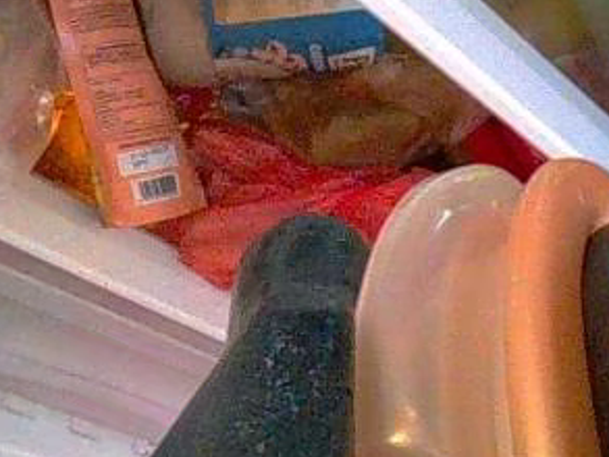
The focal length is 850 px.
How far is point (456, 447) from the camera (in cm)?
7.5
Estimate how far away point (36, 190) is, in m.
0.372
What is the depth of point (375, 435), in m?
0.077
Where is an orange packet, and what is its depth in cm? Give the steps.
Position in the image: (148, 181)
Opposite edges: (66, 70), (147, 50)
Apparent size = √((147 − 66)² + (70 − 50)²) = 83 px
Real size ≈ 3.6 cm
Distance from the camera = focal length × real size ÷ apparent size = 850 × 3.6 ÷ 83 = 36.9 cm
